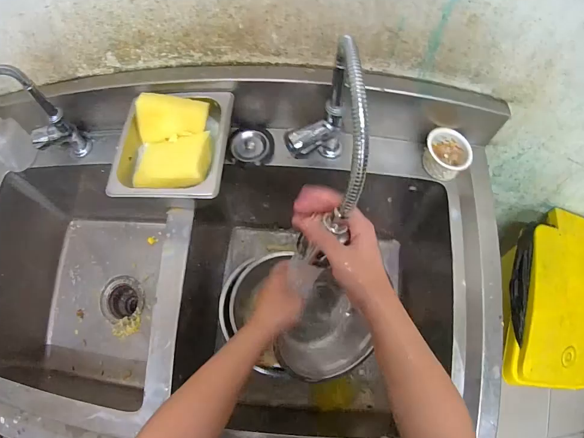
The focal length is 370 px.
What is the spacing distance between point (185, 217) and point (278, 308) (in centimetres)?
21.3

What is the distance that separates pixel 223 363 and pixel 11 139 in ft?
1.857

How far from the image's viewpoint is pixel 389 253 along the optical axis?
83.0 centimetres

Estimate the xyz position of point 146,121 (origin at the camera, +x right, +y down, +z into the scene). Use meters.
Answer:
(-0.223, -0.157, 0.532)

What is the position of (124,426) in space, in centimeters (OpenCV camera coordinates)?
(-24.2, 29.2, 43.0)

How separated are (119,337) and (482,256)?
762 millimetres

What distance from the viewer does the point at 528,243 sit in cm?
75.6

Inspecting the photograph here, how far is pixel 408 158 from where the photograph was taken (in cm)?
61.2

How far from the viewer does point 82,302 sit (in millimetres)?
777

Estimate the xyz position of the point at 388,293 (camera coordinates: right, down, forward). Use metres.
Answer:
(0.100, 0.075, 0.366)

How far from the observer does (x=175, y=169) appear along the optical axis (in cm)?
49.0

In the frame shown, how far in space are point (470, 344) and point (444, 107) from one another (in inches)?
14.12

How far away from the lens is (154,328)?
48.8 cm

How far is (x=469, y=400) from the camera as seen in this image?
0.445 meters

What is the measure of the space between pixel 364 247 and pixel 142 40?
417 millimetres

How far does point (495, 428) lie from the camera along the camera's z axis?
0.415m

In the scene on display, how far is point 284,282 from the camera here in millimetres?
472
